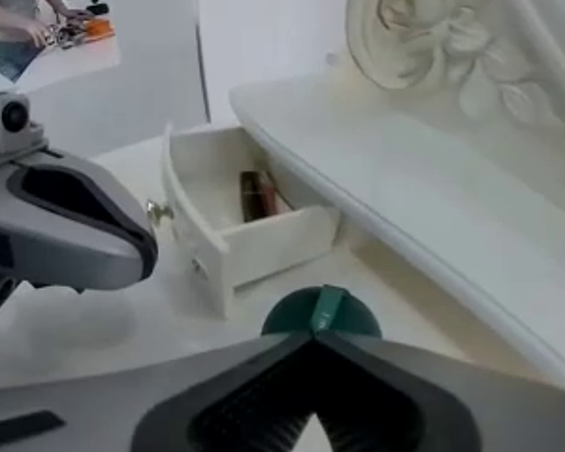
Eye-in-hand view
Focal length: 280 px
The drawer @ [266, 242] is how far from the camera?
19.8 cm.

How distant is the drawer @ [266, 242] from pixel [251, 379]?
About 12.5 cm apart.

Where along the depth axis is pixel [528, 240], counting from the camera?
Approximately 13.7 cm.

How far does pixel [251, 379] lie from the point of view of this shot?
7.7 cm from the camera.

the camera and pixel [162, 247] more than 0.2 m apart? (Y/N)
Y.

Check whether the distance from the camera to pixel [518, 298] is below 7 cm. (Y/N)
N.

